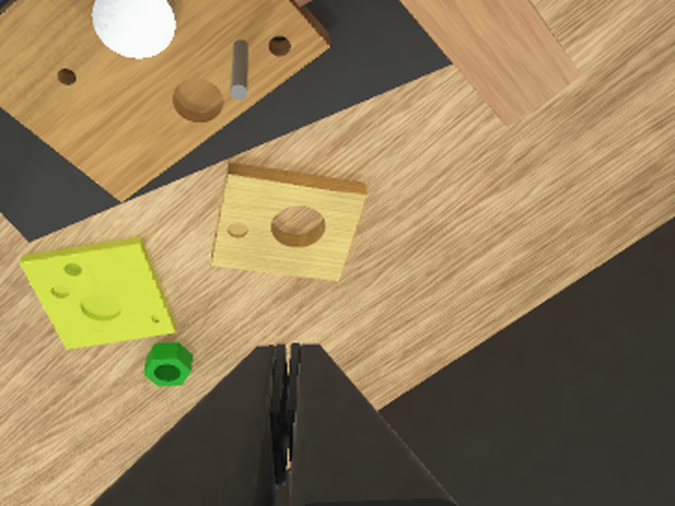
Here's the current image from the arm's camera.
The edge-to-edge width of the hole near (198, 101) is 30 millimeters.
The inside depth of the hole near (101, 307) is 5 millimeters.
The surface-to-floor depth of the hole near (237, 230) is 3 millimeters.
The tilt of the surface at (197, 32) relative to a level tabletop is 0 deg.
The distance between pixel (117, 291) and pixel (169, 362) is 75 millimeters.
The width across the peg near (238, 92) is 9 millimeters.
